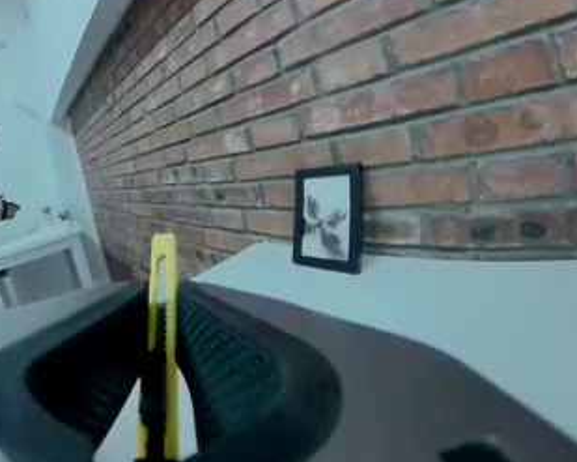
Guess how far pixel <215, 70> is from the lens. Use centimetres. around 50.7 centimetres
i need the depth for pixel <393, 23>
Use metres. around 0.313 metres
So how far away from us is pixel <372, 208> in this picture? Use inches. around 17.6 inches
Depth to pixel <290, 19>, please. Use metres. around 0.377 metres
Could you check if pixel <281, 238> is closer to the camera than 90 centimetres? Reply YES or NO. YES
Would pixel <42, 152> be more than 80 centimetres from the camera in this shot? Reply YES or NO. YES
